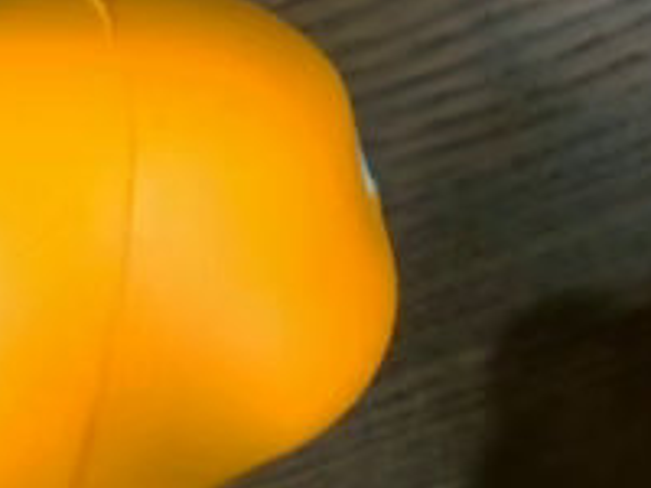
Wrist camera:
- How far does the point at (626,392) lie from the point of view of this shot? (Unit: metres)
- It's 0.169m away.
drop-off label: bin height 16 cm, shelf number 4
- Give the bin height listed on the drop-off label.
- 16 cm
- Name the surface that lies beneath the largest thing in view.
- a dark, wood-like surface
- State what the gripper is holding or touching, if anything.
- No gripper fingers are clearly visible, so I can't tell whether it is holding or touching anything.
- So how far away from us is the point at (56,63) in this picture? (Unit: metres)
- The depth is 0.100m.
- Is the point at (170,69) further away from the camera than the point at (388,105)?
- no
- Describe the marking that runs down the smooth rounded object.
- a thin seam line
- What's the distance to the spot at (69,349) from the camera position? (Unit: metres)
- It's 0.098m away.
